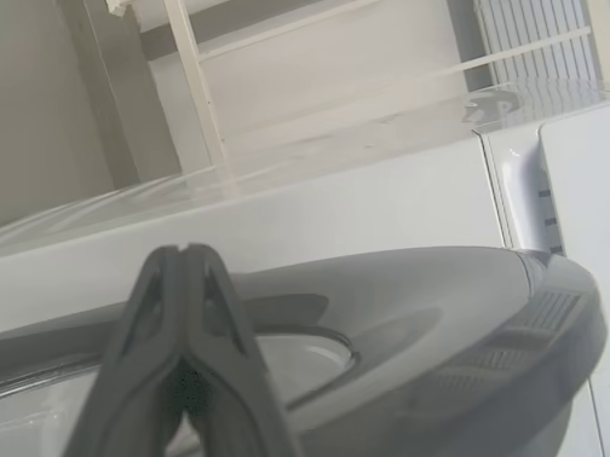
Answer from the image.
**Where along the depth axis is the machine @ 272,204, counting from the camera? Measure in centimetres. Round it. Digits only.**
48

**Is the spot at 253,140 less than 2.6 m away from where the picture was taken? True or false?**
true

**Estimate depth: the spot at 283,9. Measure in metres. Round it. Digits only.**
1.41

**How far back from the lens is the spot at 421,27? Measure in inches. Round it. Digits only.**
56

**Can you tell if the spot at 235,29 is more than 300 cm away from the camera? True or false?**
false

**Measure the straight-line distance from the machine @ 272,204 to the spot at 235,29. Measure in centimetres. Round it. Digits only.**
107

